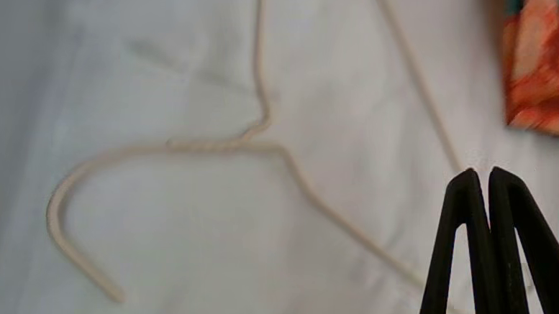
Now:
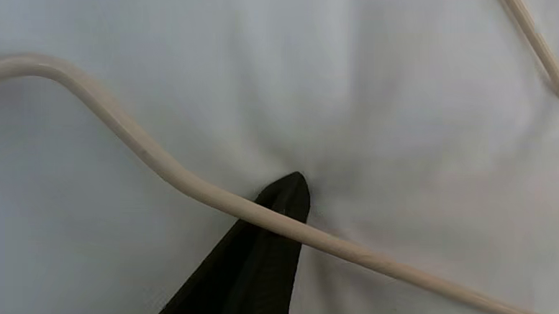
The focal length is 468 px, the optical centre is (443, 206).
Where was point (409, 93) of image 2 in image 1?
[413, 165]
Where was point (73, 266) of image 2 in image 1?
[305, 197]
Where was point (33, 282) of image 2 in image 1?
[296, 199]
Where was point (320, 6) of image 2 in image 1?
[386, 131]
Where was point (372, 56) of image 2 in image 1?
[401, 150]
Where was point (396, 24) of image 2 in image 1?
[412, 139]
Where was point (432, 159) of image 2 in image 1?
[417, 190]
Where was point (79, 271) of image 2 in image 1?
[306, 199]
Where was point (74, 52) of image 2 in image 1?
[315, 139]
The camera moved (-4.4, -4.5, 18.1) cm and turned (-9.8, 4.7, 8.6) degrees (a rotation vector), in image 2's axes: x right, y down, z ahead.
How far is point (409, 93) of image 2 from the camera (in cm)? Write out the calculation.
In image 1: (413, 165)
Lens distortion: small
With the camera's turn undone = (413, 165) rotated by (9.8, -4.7, -8.6) degrees = (361, 90)
Disparity in x = 361 - 409 = -48 px
Pixels from centre = 361 - 443 = -82 px
Depth = (focal length × move right - pixels from centre × move ahead) / disparity = (468 × (-4.4) - (-82) × 18.1) / (-48) = (-2059.2 - (-1484.2)) / (-48) = -575 / (-48) = 12.0 cm
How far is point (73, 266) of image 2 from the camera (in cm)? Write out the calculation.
In image 1: (305, 197)
Lens distortion: small
With the camera's turn undone = (305, 197) rotated by (9.8, -4.7, -8.6) degrees = (254, 140)
Disparity in x = 254 - 73 = 181 px
Pixels from centre = 254 - 443 = -189 px
Depth = (focal length × move right - pixels from centre × move ahead) / disparity = (468 × (-4.4) - (-189) × 18.1) / 181 = (-2059.2 - (-3420.9)) / 181 = 1361.7 / 181 = 7.5 cm
